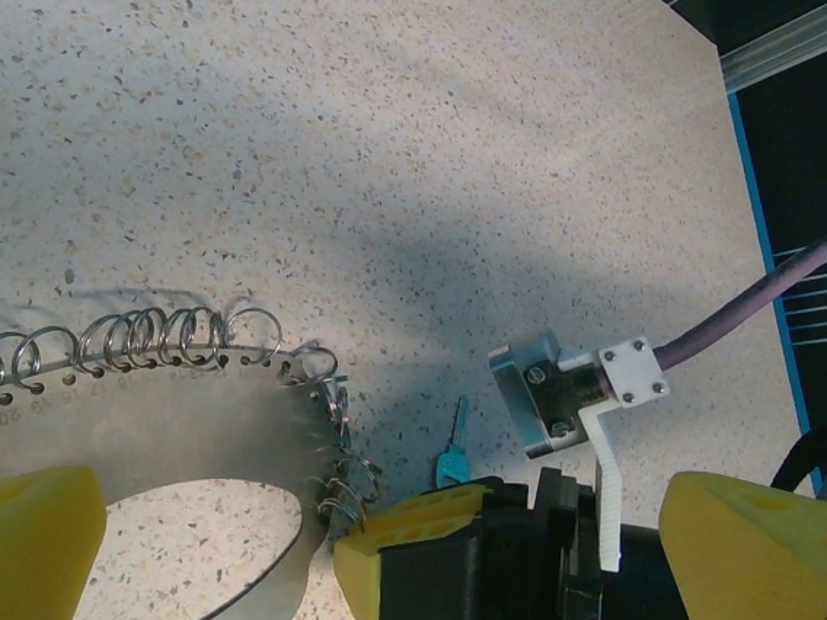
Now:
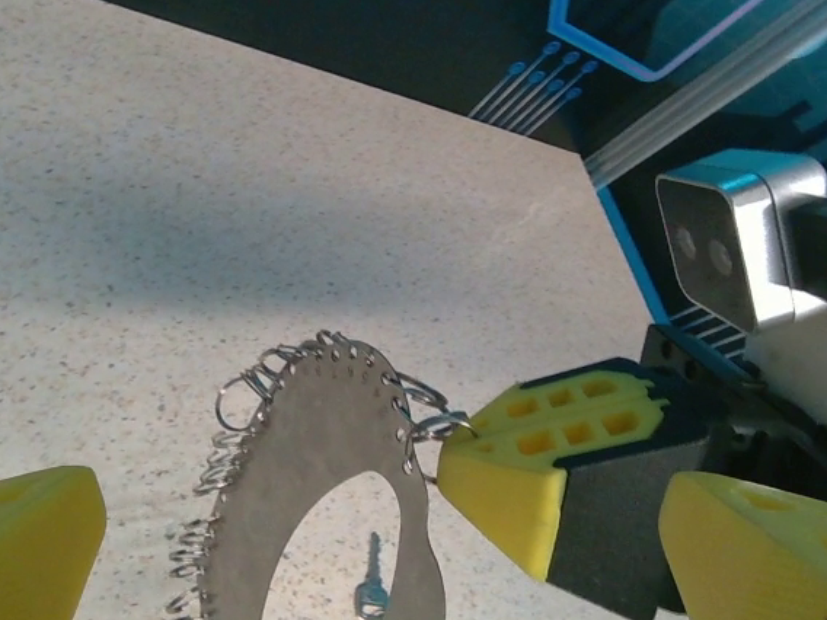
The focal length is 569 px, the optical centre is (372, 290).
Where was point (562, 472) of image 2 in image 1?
moved
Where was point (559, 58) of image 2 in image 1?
out of view
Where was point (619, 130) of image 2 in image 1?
[777, 22]
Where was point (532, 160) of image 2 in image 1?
[671, 35]
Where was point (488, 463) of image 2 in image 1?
moved
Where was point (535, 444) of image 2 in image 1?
moved
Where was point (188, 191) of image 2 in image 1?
out of view
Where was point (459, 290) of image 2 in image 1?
[584, 150]
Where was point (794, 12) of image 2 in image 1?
out of view
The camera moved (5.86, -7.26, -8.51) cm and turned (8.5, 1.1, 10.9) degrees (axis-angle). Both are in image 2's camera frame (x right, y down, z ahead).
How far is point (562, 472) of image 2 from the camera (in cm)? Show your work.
Same point in image 1: it moved, so can't triangulate
Depth ≈ 14.2 cm
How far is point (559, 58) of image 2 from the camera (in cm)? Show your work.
Same point in image 1: out of view, so can't triangulate
Depth ≈ 66.2 cm
